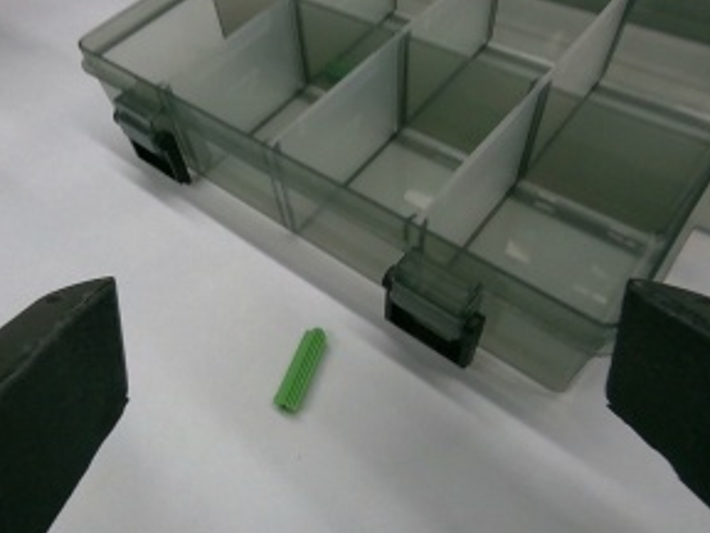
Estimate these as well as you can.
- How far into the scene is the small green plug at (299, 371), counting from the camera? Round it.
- Maybe 15 centimeters.
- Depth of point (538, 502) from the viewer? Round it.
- That's 13 centimeters.
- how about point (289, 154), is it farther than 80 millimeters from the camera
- yes
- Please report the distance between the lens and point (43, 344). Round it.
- Looks like 6 centimeters.
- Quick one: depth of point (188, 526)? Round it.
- Point (188, 526) sits about 13 centimeters away.
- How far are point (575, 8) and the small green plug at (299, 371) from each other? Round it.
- Roughly 17 centimeters.
